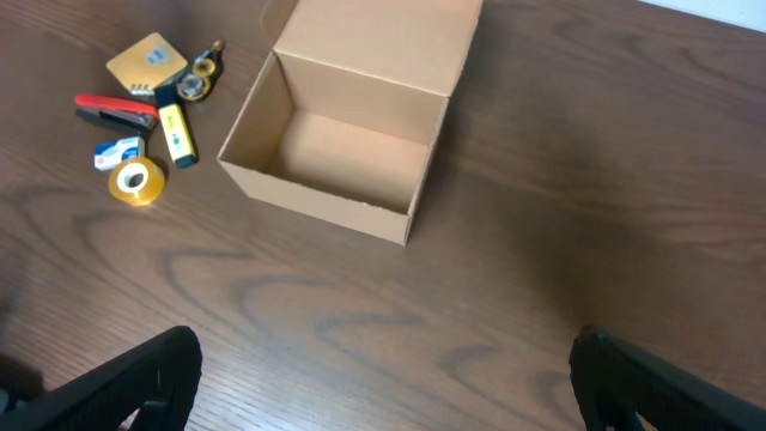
Hey, is the small tan cardboard box at pixel <326, 155> within 70 cm of your fingertips right now? (yes/no) -> Yes
